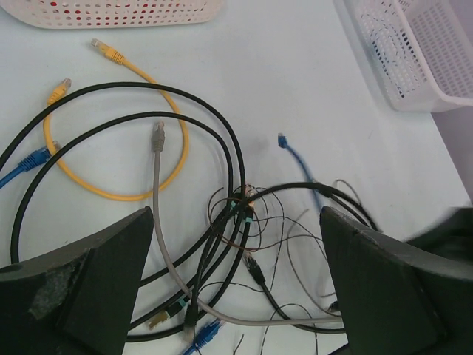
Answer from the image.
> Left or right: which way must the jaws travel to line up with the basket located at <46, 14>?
left
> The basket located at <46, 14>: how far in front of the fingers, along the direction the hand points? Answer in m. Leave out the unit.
0.272
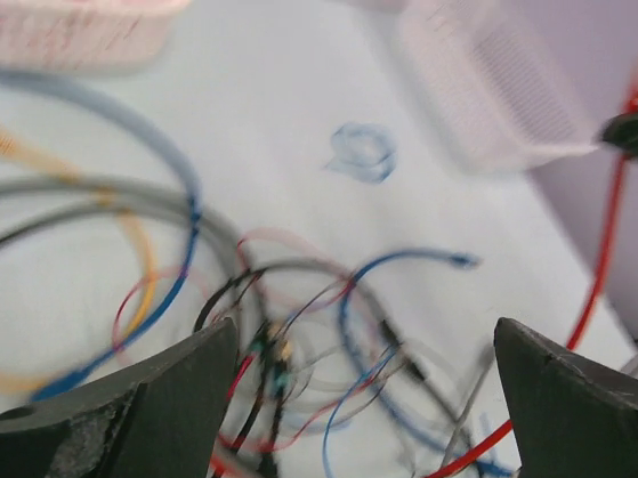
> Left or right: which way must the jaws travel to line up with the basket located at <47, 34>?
left
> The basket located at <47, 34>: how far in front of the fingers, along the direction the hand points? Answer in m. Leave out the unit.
0.282
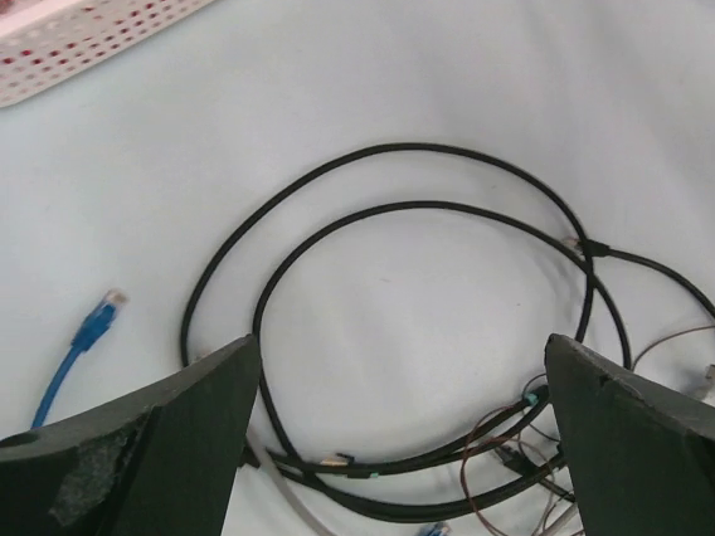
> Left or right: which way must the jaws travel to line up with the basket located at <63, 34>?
left
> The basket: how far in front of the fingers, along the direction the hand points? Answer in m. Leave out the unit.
0.235
